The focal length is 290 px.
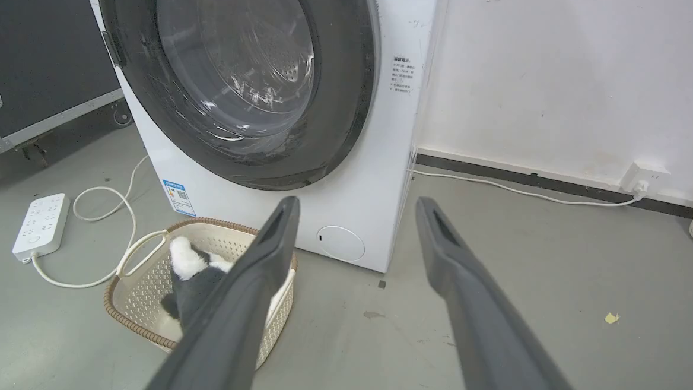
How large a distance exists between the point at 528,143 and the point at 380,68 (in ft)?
2.43

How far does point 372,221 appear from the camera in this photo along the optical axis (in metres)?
0.58

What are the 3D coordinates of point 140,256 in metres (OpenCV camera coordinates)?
(-0.514, 0.152, 0.725)

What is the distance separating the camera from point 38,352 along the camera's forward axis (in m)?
0.54

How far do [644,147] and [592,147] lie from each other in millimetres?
132

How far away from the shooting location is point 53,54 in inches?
36.54

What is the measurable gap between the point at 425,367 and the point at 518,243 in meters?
0.45

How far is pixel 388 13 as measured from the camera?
0.36 metres

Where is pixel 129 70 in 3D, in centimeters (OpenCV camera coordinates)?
(-39.7, -22.8, 51.8)

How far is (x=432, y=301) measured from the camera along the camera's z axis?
65.5 centimetres

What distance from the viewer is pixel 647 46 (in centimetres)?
67.3

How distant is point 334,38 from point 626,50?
81.5 cm

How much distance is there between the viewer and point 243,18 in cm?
46.1

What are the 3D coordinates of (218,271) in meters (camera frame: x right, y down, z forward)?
(-0.238, 0.141, 0.545)

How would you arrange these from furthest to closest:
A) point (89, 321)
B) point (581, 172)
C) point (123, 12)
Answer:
point (581, 172)
point (89, 321)
point (123, 12)

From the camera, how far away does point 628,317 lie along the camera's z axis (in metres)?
0.62

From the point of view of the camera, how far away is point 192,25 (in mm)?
491

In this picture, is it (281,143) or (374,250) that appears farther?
(374,250)

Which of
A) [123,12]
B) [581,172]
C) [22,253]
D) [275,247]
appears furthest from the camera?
[581,172]

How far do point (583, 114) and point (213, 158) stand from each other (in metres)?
0.99

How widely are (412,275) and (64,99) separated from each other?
4.302 feet

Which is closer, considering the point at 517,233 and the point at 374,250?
the point at 374,250
